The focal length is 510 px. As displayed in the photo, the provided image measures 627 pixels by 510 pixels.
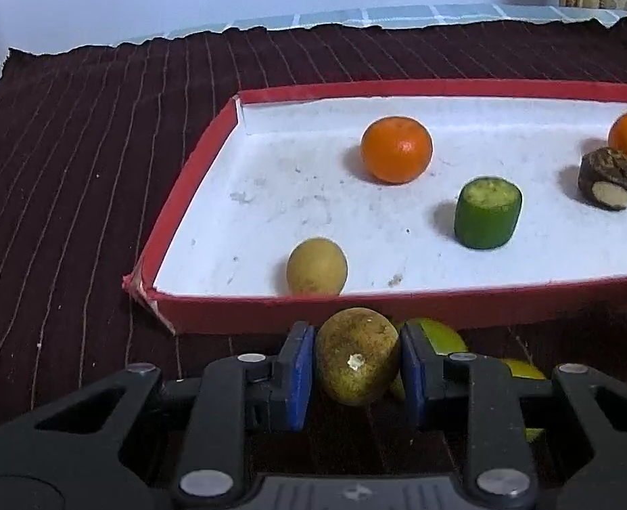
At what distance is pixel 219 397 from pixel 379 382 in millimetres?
57

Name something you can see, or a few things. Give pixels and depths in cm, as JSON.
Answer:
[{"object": "speckled yellow-brown fruit", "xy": [358, 356], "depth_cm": 13.4}]

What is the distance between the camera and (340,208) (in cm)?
28.7

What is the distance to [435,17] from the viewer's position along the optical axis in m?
0.57

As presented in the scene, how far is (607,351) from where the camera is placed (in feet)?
0.63

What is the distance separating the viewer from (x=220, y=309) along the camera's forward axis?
0.20 meters

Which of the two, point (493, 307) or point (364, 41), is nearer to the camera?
point (493, 307)

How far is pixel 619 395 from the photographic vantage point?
0.257ft

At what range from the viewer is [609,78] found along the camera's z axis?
39.5cm

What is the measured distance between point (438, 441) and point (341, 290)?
0.259 feet

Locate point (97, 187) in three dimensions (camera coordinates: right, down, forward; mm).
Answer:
(-155, -45, 336)

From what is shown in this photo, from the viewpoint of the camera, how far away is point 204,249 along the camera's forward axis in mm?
266

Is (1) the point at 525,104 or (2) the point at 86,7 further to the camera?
(2) the point at 86,7

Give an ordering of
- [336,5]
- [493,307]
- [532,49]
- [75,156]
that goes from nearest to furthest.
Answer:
[493,307] → [75,156] → [532,49] → [336,5]

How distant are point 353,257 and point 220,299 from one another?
83 mm

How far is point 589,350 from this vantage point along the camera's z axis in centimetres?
19.3

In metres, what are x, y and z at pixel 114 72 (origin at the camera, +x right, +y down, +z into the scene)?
(-0.231, -0.202, 0.521)

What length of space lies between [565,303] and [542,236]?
0.217 ft
